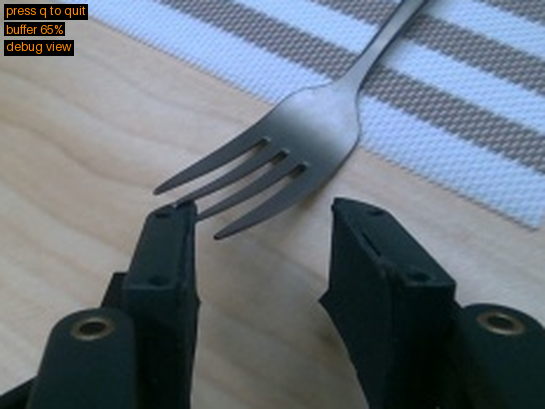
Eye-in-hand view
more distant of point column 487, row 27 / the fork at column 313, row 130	Point column 487, row 27.
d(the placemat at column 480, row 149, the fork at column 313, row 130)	45 mm.
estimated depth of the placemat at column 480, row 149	134 mm.
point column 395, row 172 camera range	131 mm.
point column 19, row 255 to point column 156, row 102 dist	54 mm.
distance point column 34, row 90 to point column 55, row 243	49 mm.
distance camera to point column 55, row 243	123 mm.
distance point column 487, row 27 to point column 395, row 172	55 mm.
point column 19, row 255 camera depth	121 mm.
